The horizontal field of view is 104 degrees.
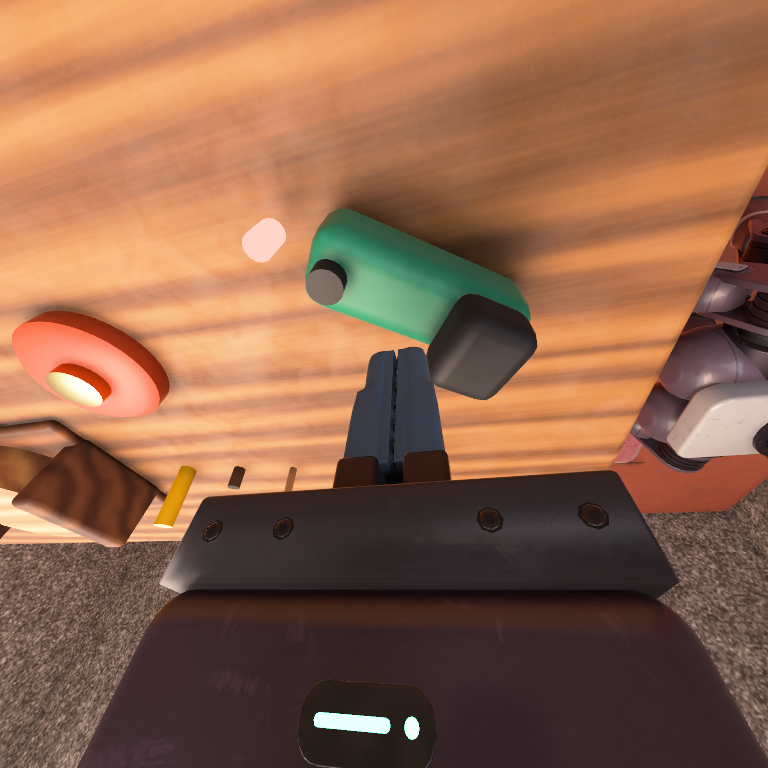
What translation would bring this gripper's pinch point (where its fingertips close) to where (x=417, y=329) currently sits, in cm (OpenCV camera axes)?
(1.2, -3.3, 5.4)

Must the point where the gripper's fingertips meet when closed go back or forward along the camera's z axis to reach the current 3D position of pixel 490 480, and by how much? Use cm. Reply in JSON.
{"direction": "back", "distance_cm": 6.8}

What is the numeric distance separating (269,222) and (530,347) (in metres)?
0.155

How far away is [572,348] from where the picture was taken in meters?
0.252

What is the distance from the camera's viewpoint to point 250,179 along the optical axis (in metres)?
0.183

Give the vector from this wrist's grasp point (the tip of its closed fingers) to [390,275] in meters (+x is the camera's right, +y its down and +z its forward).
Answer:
(-0.005, -0.059, 0.032)

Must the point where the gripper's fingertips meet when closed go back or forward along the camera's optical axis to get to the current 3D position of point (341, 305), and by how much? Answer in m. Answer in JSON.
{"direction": "forward", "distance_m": 0.046}

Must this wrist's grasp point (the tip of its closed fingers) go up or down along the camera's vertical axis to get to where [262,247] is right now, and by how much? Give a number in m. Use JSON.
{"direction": "up", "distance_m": 0.072}

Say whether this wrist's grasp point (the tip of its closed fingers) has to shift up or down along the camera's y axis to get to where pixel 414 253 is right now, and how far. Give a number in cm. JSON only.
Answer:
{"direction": "up", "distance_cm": 7.2}

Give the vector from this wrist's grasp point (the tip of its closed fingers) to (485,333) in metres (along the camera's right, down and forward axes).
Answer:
(0.040, -0.024, 0.013)

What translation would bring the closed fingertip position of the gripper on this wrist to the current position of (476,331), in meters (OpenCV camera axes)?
(0.035, -0.025, 0.013)

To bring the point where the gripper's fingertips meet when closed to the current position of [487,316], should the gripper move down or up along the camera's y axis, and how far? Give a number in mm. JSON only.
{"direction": "up", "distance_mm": 32}

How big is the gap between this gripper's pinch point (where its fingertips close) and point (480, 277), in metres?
0.095

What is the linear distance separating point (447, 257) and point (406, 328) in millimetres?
50

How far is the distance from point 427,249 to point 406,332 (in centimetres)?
5.0

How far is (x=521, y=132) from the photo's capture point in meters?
0.160

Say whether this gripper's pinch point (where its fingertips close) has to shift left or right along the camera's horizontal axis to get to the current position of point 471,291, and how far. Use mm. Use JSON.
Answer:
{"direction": "right", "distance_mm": 41}

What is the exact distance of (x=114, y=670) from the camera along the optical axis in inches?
82.31

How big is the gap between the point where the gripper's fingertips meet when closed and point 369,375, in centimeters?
2.6

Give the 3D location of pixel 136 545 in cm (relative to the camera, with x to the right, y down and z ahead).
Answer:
(-225.1, 146.9, 273.1)
